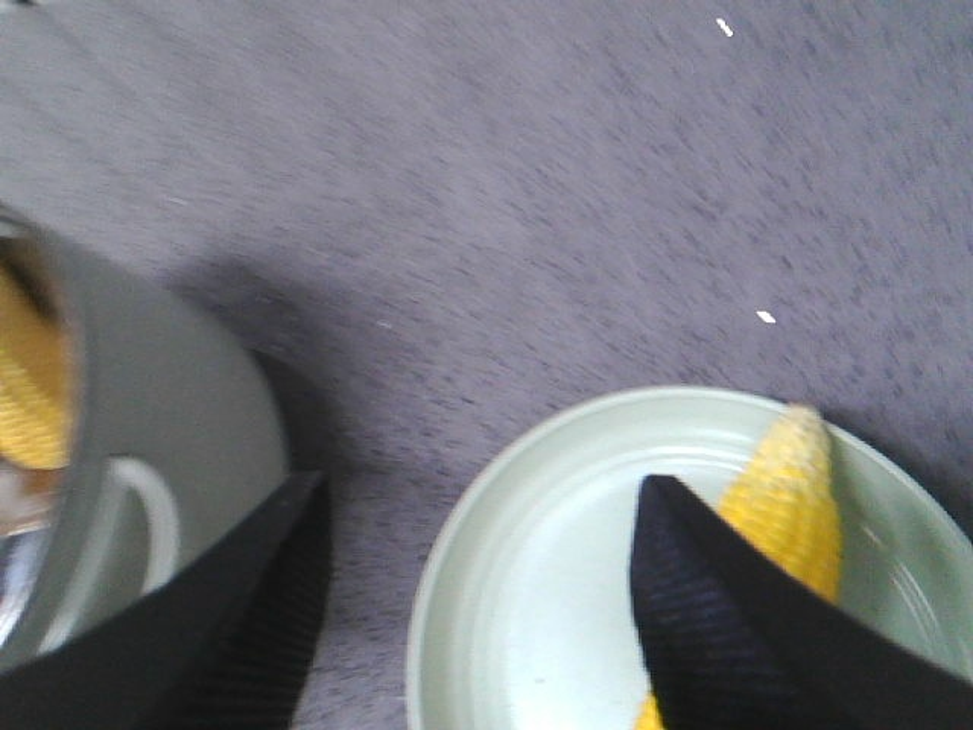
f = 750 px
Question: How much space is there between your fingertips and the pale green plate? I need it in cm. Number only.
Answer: 19.1

